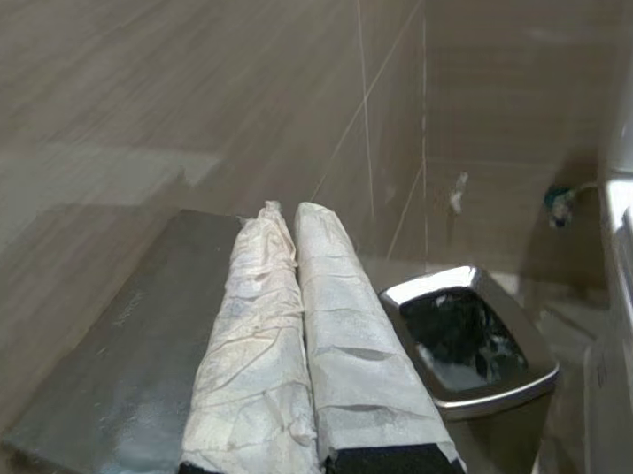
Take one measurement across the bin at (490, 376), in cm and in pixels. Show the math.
Actual span ≈ 27.2 cm
Edges: (439, 272), (533, 463)
Apparent span = √((533 − 439)² + (463 − 272)²) = 213 px
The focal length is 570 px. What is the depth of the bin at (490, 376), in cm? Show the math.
Depth = focal length × actual span / apparent span = 570 × 27.2 / 213 = 72.8 cm
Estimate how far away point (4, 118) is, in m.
0.221
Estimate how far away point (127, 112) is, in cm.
28.5
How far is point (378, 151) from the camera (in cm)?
74.3
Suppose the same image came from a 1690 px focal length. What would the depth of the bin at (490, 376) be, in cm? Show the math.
Depth = focal length × actual span / apparent span = 1690 × 27.2 / 213 = 215.8 cm
